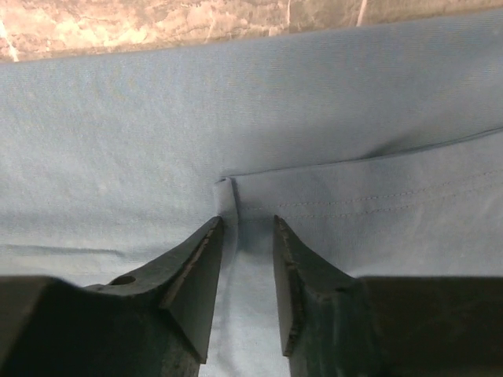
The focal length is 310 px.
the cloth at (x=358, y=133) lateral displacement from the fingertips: right 5.3 centimeters
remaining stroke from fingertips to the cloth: 3.4 centimeters
